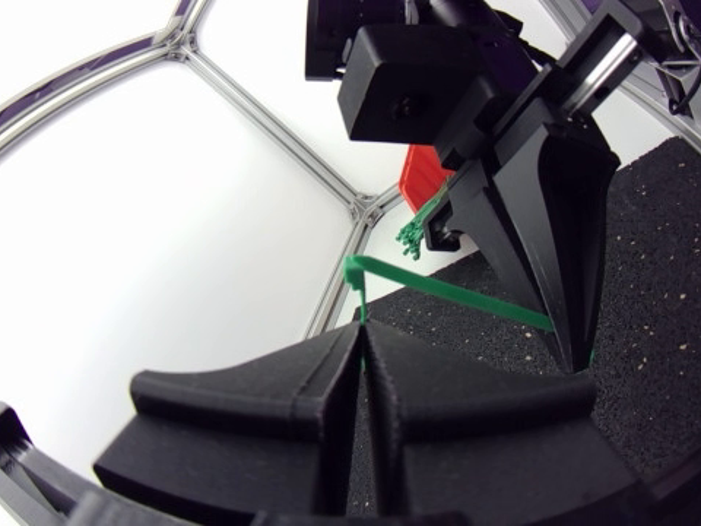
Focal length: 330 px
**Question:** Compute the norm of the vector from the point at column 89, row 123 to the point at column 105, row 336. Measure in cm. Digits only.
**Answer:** 44.4

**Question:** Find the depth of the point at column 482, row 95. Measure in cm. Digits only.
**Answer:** 11.3

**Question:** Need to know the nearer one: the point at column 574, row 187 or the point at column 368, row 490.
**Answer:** point at column 574, row 187

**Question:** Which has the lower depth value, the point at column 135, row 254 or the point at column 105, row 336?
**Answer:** point at column 105, row 336

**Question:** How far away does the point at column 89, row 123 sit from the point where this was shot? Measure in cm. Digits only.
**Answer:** 49.1

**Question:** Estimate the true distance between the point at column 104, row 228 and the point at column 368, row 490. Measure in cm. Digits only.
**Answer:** 57.4

